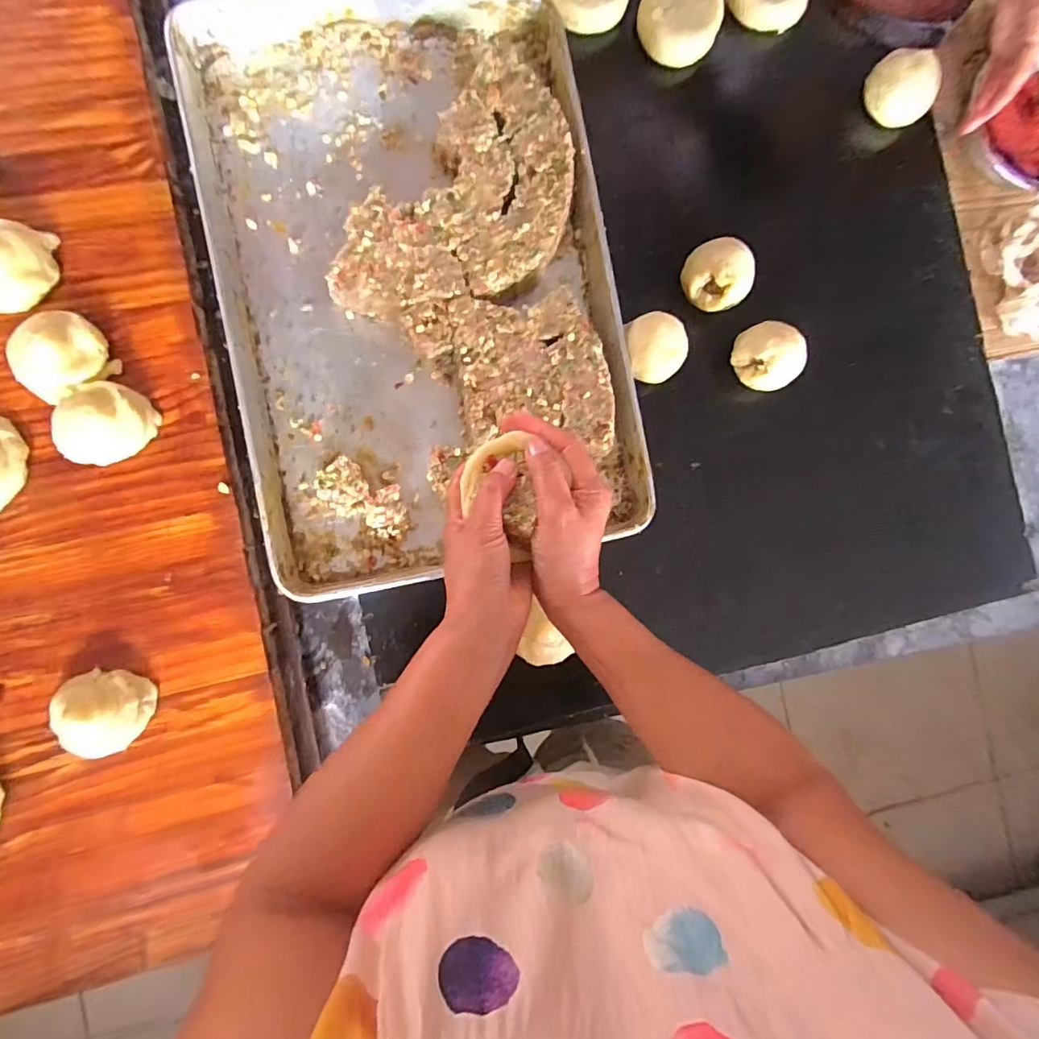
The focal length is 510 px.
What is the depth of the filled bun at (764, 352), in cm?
58.9
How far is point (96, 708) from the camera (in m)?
0.455
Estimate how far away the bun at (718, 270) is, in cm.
58.4
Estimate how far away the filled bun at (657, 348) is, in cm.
56.8
